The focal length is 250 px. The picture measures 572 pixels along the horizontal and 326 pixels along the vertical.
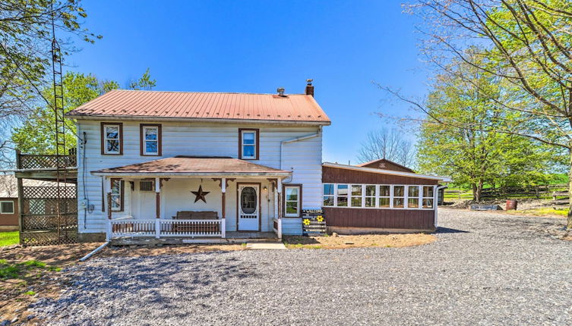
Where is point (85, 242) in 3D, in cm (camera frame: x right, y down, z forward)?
(-879, 351, 1084)

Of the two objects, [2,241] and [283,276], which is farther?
[2,241]

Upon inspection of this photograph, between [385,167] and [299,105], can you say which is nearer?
[299,105]

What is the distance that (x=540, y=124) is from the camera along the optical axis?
19625 mm

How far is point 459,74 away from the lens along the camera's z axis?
34.3 feet

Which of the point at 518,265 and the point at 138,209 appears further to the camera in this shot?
the point at 138,209

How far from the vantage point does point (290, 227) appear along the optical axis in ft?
38.8

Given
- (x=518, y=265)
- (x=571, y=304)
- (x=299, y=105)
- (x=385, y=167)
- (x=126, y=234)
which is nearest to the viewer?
(x=571, y=304)

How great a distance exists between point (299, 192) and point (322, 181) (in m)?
1.28

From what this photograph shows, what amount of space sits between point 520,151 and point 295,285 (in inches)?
1048

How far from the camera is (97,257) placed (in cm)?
828

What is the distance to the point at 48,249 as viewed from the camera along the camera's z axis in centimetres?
1010

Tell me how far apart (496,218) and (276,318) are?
18.8 metres

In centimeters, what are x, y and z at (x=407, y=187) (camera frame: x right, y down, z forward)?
(610, 124, 1241)

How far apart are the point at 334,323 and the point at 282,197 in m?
7.86

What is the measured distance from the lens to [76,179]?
11625 mm

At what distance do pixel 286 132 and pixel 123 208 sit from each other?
8.30 meters

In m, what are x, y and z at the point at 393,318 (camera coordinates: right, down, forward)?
(1.83, 2.67, 4.23)

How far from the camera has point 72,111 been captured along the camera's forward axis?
10555 mm

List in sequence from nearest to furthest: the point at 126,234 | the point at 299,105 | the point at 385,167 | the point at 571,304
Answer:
the point at 571,304
the point at 126,234
the point at 299,105
the point at 385,167

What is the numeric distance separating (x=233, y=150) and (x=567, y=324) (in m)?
11.0

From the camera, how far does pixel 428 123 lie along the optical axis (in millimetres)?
12648

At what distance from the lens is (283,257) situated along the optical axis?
8008mm
